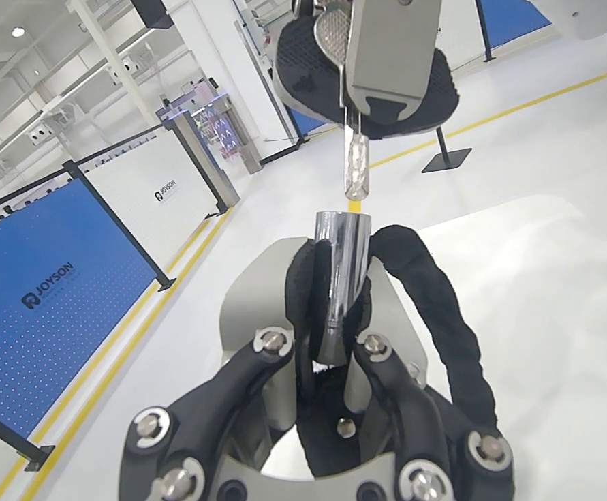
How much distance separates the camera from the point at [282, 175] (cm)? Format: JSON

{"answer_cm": 427}

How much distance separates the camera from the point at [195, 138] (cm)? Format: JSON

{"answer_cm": 377}

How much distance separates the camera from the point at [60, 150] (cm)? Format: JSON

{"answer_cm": 495}

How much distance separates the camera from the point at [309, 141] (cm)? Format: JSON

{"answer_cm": 517}

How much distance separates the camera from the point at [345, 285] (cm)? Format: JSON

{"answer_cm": 10}

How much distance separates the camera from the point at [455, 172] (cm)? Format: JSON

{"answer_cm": 218}

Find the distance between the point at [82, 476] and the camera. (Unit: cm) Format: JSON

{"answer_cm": 134}

